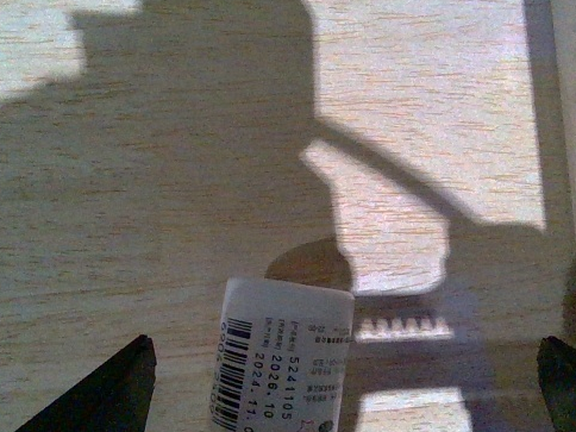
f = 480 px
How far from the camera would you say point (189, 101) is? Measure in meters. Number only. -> 0.134
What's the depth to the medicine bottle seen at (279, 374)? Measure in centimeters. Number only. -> 9.4
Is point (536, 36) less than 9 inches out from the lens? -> yes
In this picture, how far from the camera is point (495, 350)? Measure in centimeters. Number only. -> 12.3
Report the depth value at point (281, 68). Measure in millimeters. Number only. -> 135
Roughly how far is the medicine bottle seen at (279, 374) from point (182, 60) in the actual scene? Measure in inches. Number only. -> 3.6
